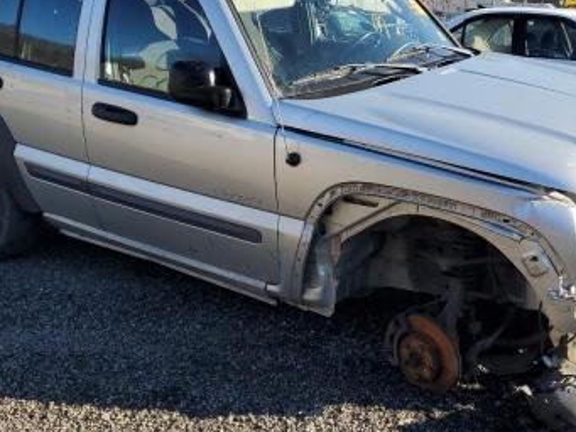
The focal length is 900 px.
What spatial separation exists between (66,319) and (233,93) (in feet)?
5.27

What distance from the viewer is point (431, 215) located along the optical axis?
3.54m

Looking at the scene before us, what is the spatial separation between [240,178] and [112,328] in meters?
1.17

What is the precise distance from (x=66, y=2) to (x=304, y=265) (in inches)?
80.5

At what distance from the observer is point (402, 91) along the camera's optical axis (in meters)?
3.99

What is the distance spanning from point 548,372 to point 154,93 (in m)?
2.23

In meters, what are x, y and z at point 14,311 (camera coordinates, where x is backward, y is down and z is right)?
(-4.94, 0.50, -1.45)

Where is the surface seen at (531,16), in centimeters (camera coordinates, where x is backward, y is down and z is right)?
(-951, -215, 262)

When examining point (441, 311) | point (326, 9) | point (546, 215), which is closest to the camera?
point (546, 215)

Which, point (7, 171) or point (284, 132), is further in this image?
point (7, 171)

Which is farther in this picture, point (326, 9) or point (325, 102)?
point (326, 9)

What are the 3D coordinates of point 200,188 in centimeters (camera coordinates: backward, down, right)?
(-428, -13, -41)

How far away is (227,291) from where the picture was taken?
5.09 metres

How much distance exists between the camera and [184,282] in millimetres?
5246

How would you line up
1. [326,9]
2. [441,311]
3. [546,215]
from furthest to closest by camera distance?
1. [326,9]
2. [441,311]
3. [546,215]

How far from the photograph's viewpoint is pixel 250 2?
4285mm

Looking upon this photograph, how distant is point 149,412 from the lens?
3.87 meters

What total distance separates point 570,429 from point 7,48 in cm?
361

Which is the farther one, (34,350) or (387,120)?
(34,350)

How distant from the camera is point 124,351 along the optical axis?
4423 millimetres

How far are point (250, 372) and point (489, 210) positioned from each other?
4.72ft

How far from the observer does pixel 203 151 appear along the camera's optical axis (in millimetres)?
4197

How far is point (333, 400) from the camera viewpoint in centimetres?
393
